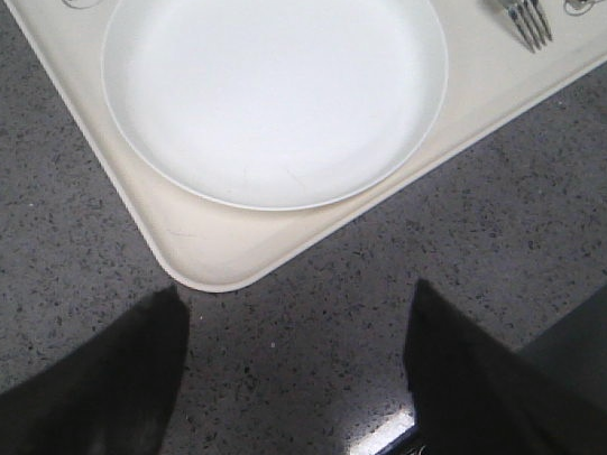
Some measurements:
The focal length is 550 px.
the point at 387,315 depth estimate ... 26.7 cm
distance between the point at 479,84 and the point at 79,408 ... 29.1 cm
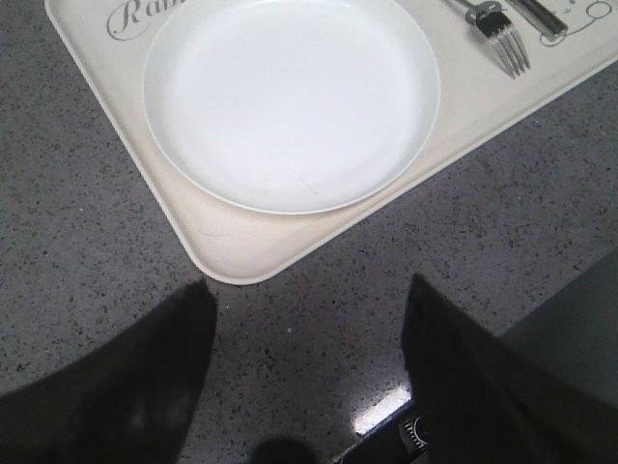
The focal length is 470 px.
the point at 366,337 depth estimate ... 25.8 cm
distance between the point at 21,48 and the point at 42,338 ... 20.1 cm
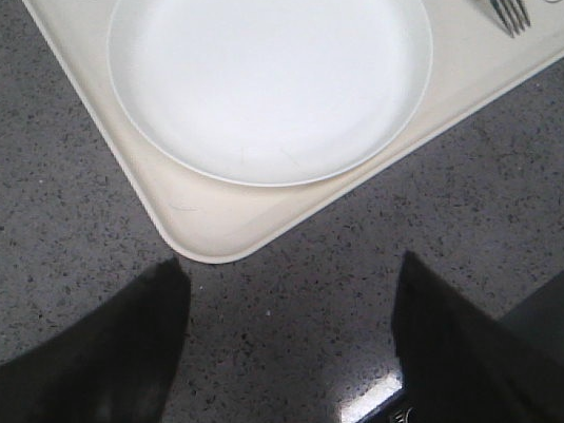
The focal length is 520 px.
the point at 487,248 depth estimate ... 27.3 cm
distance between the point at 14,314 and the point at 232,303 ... 10.7 cm
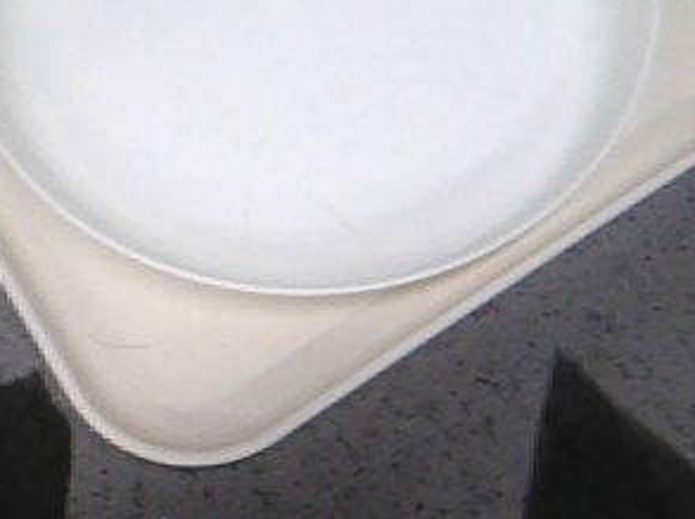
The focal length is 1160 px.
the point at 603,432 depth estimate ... 10.6 cm
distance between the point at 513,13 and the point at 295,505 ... 14.6 cm
